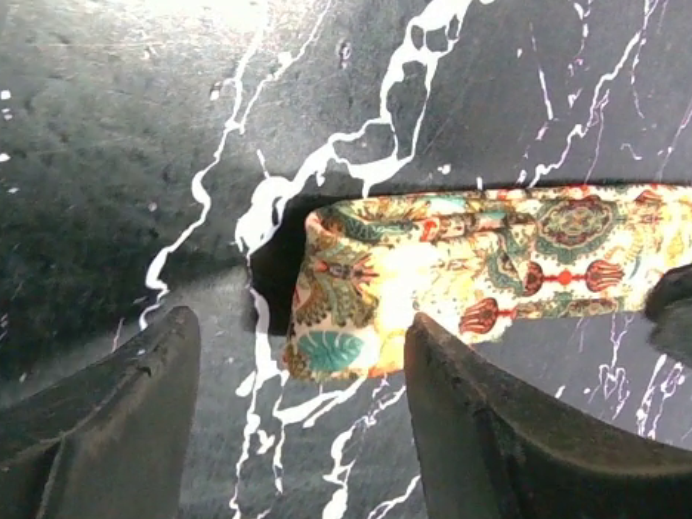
If the hand keeps moving straight where it points, how far until the fingertips are level with the patterned cloth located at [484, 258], in cm? Use a full sentence.
The fingertips would draw level with the patterned cloth after a forward move of 2.9cm.
In order to align with the patterned cloth, should the arm translate left or right? Use a full sentence.
From the hand's current position, the patterned cloth is to the right.
